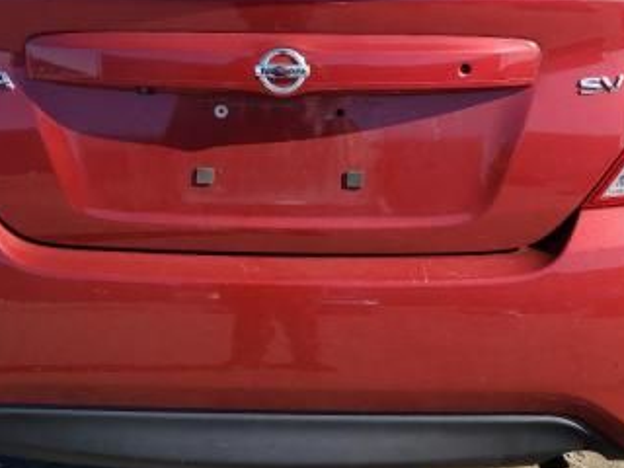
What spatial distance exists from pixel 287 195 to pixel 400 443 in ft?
1.64

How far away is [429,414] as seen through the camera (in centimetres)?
176

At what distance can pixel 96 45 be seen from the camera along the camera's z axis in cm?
161

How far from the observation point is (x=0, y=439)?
1.79 metres

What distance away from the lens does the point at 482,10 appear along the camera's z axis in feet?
5.40

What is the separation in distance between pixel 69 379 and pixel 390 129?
0.73 meters

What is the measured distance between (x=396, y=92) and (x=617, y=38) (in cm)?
42

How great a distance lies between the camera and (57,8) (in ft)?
5.30

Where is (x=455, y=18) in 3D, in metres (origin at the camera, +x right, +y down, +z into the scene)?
(0.25, -0.38, 1.64)

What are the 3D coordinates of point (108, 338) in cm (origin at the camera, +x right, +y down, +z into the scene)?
(-36, 18, 169)

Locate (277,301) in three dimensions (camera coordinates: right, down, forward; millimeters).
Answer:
(-61, 117, 1679)

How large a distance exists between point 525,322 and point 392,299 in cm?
24

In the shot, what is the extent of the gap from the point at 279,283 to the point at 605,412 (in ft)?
2.14

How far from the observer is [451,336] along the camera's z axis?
5.59 ft

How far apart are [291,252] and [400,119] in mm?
310

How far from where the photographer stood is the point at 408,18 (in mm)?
1629

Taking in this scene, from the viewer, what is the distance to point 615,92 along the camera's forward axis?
170cm

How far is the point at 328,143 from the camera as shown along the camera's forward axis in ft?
5.46
